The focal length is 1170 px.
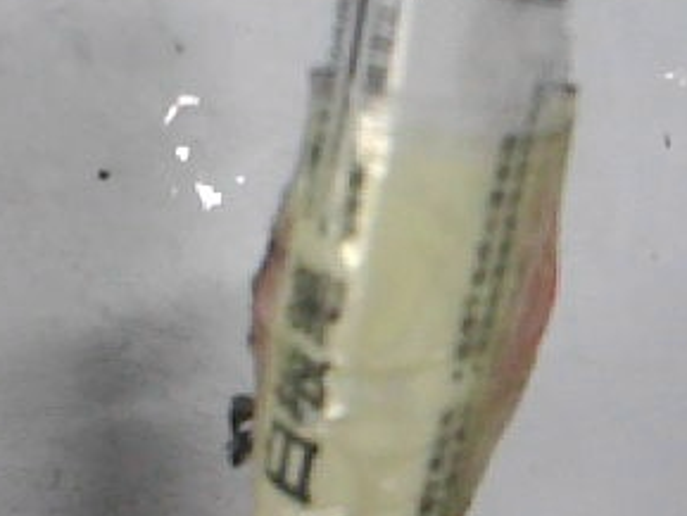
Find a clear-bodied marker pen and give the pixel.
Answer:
[395,372]

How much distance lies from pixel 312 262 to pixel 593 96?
0.332 feet

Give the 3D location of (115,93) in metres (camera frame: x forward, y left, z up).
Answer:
(0.131, 0.025, 0.018)

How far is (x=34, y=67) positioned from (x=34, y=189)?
13mm

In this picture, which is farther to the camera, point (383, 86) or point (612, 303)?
point (612, 303)

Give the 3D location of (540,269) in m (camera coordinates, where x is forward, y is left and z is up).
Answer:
(0.082, -0.014, -0.001)

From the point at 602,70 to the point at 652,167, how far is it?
18 mm

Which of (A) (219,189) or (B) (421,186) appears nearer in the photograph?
(B) (421,186)

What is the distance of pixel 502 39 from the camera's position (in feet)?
0.230

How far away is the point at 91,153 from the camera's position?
0.131 m

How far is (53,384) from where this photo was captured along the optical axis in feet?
0.436

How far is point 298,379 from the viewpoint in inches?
3.12

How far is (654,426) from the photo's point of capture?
18.5 cm

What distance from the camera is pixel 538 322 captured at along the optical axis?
88 millimetres

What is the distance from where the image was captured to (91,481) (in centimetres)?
13.7

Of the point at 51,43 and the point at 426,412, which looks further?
the point at 51,43

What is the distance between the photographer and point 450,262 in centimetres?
7.5
